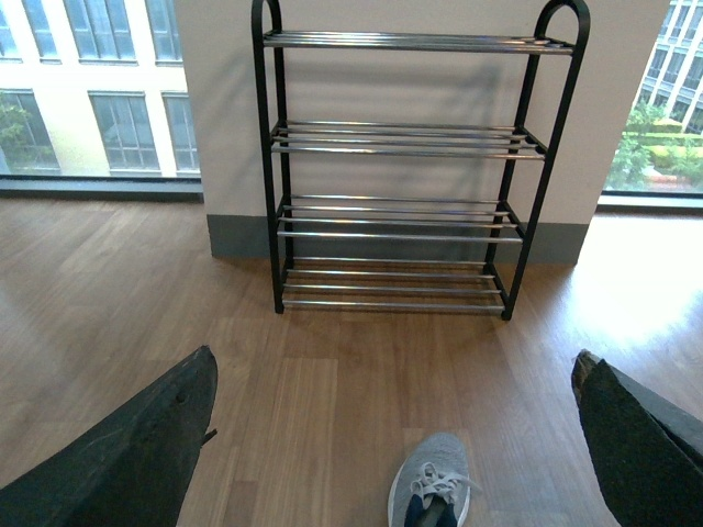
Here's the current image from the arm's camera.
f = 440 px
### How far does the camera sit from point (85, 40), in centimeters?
124 cm

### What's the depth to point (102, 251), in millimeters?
1128 mm

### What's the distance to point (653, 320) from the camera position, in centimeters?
91 cm

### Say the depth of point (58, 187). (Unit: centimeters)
139 cm

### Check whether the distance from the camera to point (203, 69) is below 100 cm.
Yes

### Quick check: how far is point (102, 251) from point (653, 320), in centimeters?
130 cm

